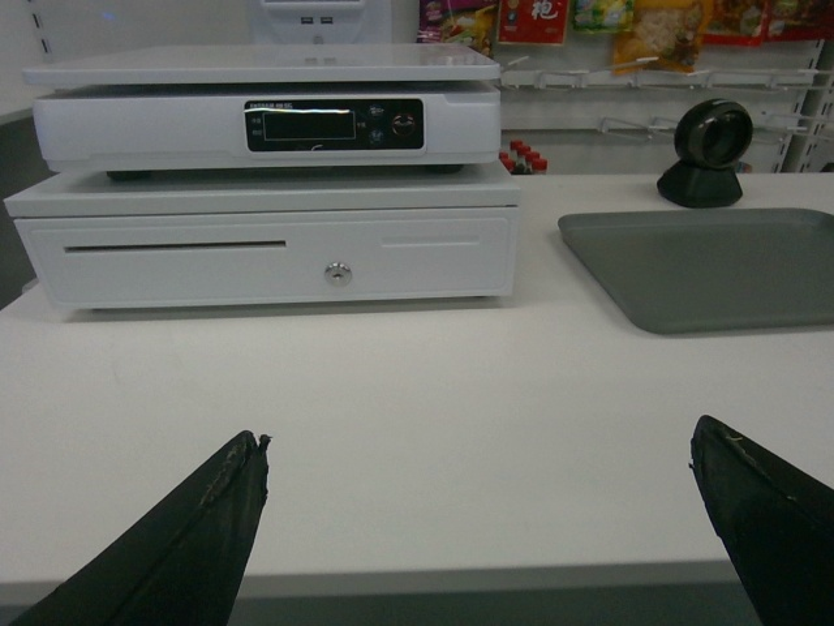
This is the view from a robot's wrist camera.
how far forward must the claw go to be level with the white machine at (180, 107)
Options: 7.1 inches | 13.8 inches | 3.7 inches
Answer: 13.8 inches
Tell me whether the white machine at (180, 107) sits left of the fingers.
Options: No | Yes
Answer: Yes
